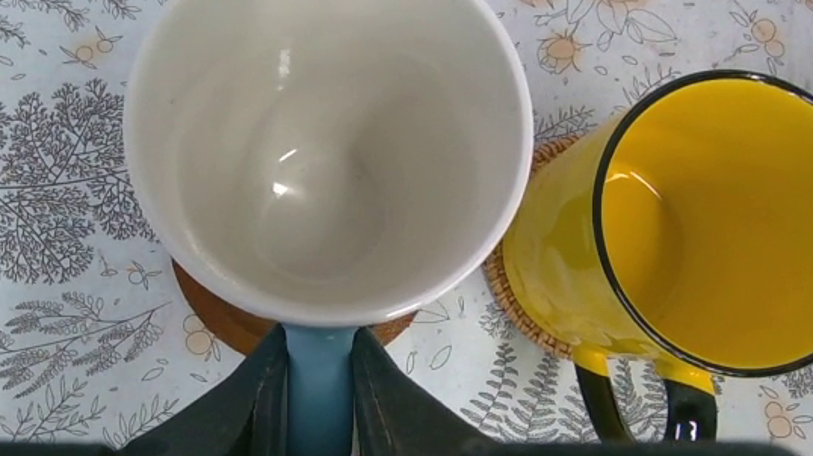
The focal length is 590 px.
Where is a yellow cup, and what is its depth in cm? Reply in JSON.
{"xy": [659, 240], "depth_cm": 24.4}
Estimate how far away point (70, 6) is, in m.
0.246
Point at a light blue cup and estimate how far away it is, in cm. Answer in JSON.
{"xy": [327, 110], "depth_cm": 14.3}
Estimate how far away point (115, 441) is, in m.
0.229
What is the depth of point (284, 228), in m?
0.152
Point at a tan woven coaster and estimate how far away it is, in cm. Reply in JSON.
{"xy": [241, 329], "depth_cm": 22.9}
